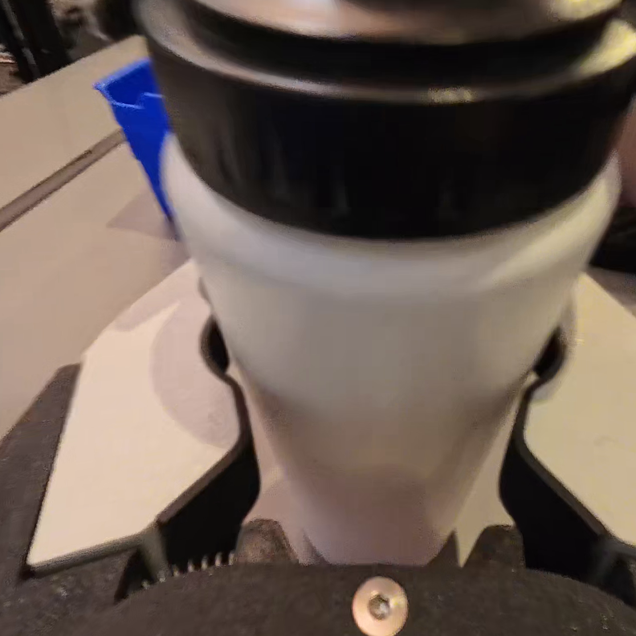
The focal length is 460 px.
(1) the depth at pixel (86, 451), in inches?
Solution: 3.0
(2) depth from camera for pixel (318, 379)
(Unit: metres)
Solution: 0.074
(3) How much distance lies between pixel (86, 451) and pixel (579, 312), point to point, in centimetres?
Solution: 9.6
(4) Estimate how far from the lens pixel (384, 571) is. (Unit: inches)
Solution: 2.1
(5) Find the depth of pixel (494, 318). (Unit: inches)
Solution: 2.3
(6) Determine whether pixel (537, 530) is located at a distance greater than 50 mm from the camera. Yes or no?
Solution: yes
